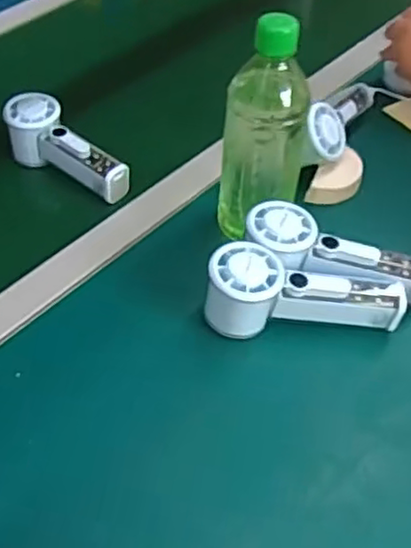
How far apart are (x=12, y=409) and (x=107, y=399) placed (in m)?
0.073

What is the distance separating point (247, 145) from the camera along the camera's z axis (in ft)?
1.807

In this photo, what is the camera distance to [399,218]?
0.647m

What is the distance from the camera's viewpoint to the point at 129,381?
0.531 metres

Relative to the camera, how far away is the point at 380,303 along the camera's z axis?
538 mm

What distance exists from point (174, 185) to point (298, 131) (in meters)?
0.163

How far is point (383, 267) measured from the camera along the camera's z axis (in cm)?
55.1

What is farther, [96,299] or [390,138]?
[390,138]

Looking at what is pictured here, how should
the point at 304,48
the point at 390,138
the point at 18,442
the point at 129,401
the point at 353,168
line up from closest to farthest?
the point at 18,442, the point at 129,401, the point at 353,168, the point at 390,138, the point at 304,48

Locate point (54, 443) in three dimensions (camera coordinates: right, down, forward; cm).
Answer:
(-11.0, 12.3, 48.5)

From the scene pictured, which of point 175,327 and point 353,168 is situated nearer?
point 175,327

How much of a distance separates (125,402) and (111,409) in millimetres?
13

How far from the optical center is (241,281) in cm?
51.5

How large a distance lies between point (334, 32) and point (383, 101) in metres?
0.915

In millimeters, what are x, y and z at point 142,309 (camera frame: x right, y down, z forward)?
(-54, 30, 568)

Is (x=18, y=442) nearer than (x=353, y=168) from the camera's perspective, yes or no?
Yes

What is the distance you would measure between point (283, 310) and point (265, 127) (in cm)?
14.4

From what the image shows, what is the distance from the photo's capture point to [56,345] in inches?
20.93

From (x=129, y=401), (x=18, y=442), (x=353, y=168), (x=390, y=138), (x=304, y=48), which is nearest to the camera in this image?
(x=18, y=442)

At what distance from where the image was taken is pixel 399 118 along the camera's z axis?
0.762 metres

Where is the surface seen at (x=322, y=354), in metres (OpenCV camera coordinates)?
(0.095, 0.066, 0.559)

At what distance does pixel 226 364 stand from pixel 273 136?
0.188 m

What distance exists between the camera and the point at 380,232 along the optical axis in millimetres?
636
